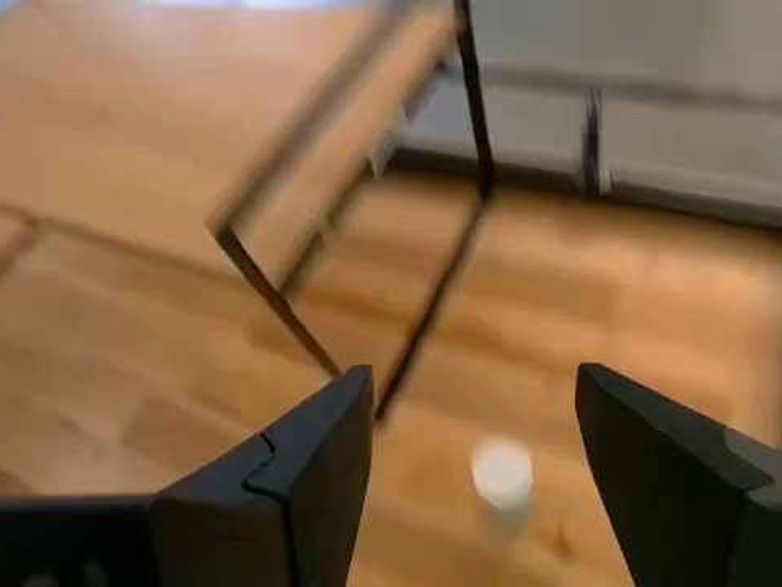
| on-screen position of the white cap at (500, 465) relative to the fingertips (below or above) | below |
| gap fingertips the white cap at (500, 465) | 136 millimetres |
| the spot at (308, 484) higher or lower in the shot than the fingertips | lower |
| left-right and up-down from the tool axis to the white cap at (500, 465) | 18 millimetres right / 96 millimetres down |
